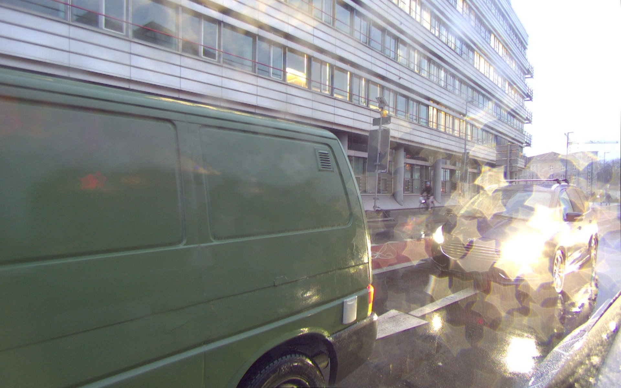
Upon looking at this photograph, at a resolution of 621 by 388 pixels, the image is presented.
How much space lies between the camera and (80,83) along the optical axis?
47.3 inches

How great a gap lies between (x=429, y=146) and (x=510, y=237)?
764 inches

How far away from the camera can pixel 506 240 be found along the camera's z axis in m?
4.72

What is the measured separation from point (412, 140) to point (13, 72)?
21.9 metres

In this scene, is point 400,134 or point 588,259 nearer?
point 588,259

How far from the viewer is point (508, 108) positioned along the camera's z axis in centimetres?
3655

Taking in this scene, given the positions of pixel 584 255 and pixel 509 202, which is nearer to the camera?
pixel 584 255

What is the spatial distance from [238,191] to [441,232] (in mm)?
5116

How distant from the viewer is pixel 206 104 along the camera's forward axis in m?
1.62

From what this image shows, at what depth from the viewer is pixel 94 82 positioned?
4.24 feet

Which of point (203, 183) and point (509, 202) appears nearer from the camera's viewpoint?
point (203, 183)

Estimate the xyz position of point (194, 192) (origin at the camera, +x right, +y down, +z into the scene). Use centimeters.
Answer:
(-43, 1, 124)

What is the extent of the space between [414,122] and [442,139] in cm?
432

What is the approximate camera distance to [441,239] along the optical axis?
5.47 meters

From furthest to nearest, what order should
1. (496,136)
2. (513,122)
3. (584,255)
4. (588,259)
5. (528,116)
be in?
(528,116)
(513,122)
(496,136)
(588,259)
(584,255)

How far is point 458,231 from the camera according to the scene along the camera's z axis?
17.4 ft

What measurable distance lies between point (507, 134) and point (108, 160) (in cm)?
4292

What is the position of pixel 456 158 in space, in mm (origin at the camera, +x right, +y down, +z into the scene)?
(13916, -2848, 29844)

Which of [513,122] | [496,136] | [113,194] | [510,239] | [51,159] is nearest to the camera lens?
[51,159]

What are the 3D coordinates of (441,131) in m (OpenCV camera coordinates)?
(10.17, -4.26, 24.10)

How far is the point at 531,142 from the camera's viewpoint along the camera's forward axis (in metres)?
46.3

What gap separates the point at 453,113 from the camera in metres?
25.8

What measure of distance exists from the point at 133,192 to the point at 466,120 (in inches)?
1221
